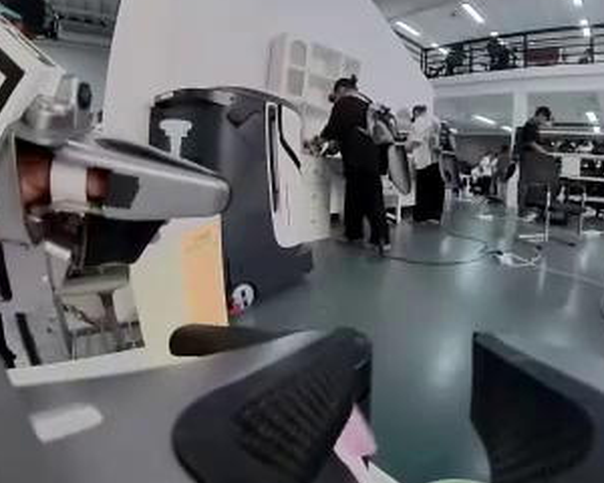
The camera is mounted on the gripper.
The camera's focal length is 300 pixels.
> How far would I have to move to get from the spot at pixel (x=353, y=69) to the spot at pixel (x=415, y=81) in a straight line?
(1) 21.4 feet
(2) 10.2 feet
(3) 4.8 feet
(4) 2.3 feet
3
> From the camera's point of view, which is nearer: the spot at pixel (x=311, y=65) or the spot at pixel (x=371, y=159)?
(1) the spot at pixel (x=311, y=65)
(2) the spot at pixel (x=371, y=159)
2
> Say which is nearer to the lens: the spot at pixel (x=278, y=306) or the spot at pixel (x=353, y=69).
(1) the spot at pixel (x=278, y=306)
(2) the spot at pixel (x=353, y=69)
1
> Estimate, in the real 3D scene, the distance from the spot at pixel (x=472, y=310) to the spot at pixel (x=311, y=65).
(1) 8.2 feet
(2) 12.9 feet
(3) 20.4 feet
1
> What is the depth value of the spot at pixel (x=415, y=81)?
(1) 12.3 feet
(2) 8.8 feet
1
